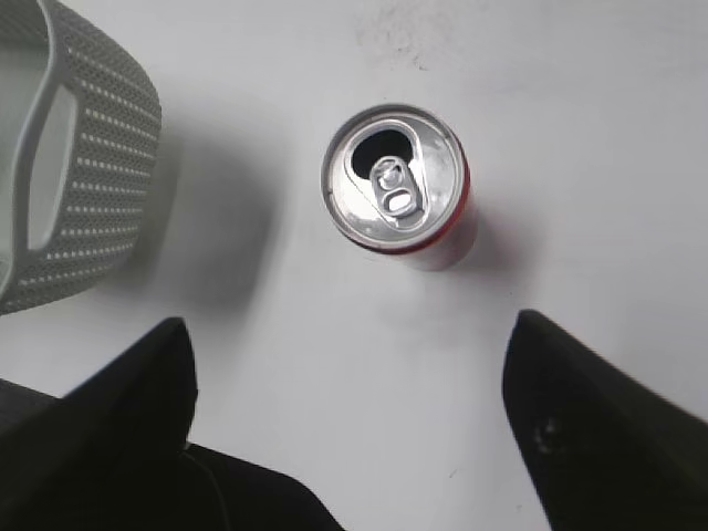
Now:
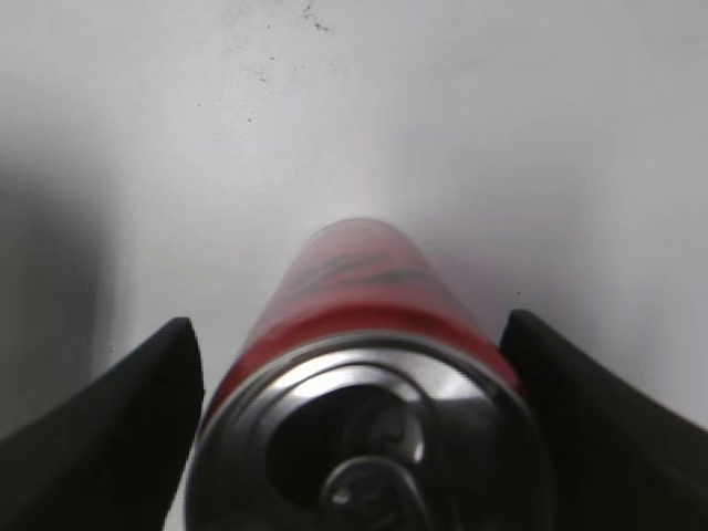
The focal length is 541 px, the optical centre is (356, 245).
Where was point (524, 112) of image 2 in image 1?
[536, 117]
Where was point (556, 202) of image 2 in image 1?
[557, 174]
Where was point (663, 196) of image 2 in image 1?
[633, 172]
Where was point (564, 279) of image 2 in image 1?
[563, 225]
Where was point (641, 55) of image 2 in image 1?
[615, 83]
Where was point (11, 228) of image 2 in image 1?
[232, 180]
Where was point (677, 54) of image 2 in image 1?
[640, 82]
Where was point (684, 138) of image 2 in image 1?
[647, 134]
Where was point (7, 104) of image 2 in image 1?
[241, 114]
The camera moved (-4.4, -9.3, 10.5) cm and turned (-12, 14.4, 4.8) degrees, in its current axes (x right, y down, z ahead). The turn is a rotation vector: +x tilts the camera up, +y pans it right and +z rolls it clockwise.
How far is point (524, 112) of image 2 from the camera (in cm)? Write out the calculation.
Match in image 1: (536, 117)
Lens distortion: small
Without the rotation = (536, 117) rotated by (12, -14.4, -4.8) degrees = (385, -11)
Disparity in x = 385 − 524 = -139 px
Pixels from centre = 385 − 356 = 29 px
Depth = (focal length × move right − pixels from centre × move ahead) / disparity = (541 × (-4.4) − 29 × 10.5) / (-139) = (-2380.4 − 304.5) / (-139) = -2684.9 / (-139) = 19.3 cm
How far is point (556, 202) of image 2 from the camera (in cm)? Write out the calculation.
Match in image 1: (557, 174)
Lens distortion: small
Without the rotation = (557, 174) rotated by (12, -14.4, -4.8) degrees = (408, 50)
Disparity in y = 50 − 202 = -152 px
Pixels from centre = 50 − 245 = -195 px
Depth = (focal length × move down − pixels from centre × move ahead) / disparity = (541 × (-9.3) − (-195) × 10.5) / (-152) = (-5031.3 − (-2047.5)) / (-152) = -2983.8 / (-152) = 19.6 cm
